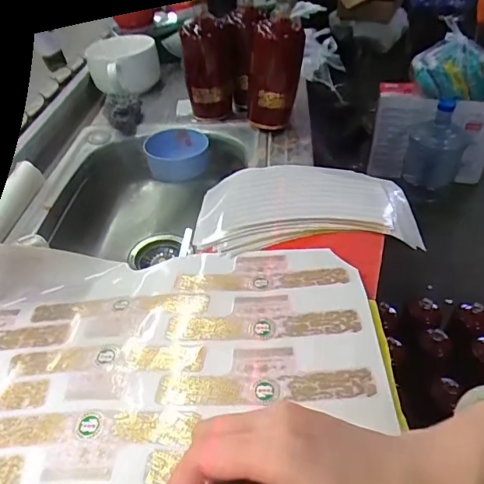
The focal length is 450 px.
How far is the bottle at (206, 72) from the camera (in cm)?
77.6
